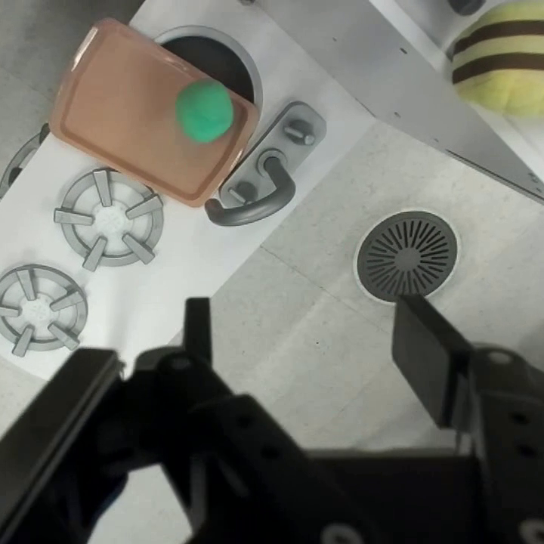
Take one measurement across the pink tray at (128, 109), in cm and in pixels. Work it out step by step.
True size ≈ 22.6 cm
Opposite edges: (70, 70), (237, 160)
Size in pixels = √((237 − 70)² + (160 − 70)²) = 190 px
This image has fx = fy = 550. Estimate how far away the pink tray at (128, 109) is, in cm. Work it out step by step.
Depth = focal length × true size / size in pixels = 550 × 22.6 / 190 = 65.4 cm
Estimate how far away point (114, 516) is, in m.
1.635
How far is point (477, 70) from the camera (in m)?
0.264
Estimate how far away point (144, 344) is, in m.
0.818
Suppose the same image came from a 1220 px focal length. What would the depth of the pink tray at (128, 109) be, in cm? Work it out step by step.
Depth = focal length × true size / size in pixels = 1220 × 22.6 / 190 = 145.1 cm
